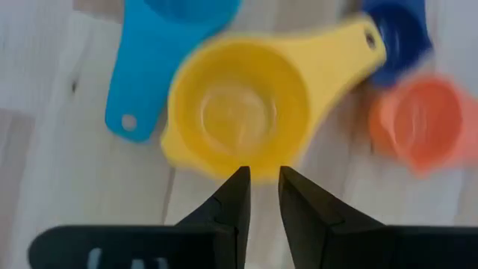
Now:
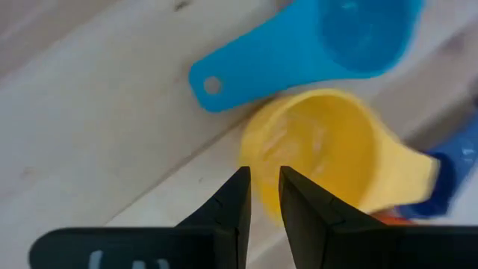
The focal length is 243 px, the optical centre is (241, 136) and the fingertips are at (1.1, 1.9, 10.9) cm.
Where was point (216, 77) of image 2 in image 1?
[128, 113]
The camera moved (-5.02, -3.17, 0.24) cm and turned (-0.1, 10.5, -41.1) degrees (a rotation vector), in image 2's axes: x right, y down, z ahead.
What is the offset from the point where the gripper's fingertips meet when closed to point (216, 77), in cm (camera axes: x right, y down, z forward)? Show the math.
Match in image 1: (128, 113)
Lens distortion: small
Corrected for the turn = (128, 113) rotated by (0.1, -10.5, 41.1) degrees = (122, 19)
Shift in x = 122 − 216 = -94 px
Pixels from centre = 122 − 241 = -119 px
Depth = (focal length × move right − pixels from centre × move ahead) ÷ shift = (243 × (-5.02) − (-119) × 0.24) ÷ (-94) = (-1219.86 − (-28.56)) ÷ (-94) = -1191.3 ÷ (-94) = 12.7 cm
Right of the camera = (x − centre x) × depth ÷ focal length = (216 − 241) × 12.7 ÷ 243 = -1.3 cm
Down from the camera = (y − centre y) × depth ÷ focal length = (77 − 136) × 12.7 ÷ 243 = -3.1 cm
Offset = (right, down, depth) − fingertips = (-1.3, -3.1, 12.7) − (1.1, 1.9, 10.9) = (-2.4, -5.0, 1.8) cm
Would closing now pinch that exact spot? no
